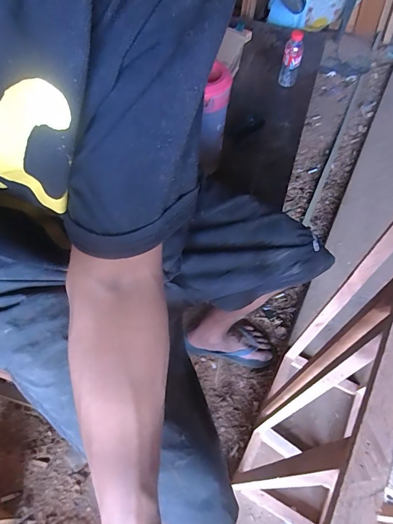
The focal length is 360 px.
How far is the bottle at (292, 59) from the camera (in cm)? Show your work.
Endpoints: (298, 29), (285, 88)
Actual size ≈ 17.0 cm
Size in pixels = √((298 - 285)² + (88 - 29)²) = 60 px
Depth = focal length × actual size / size in pixels = 360 × 17.0 / 60 = 102.0 cm
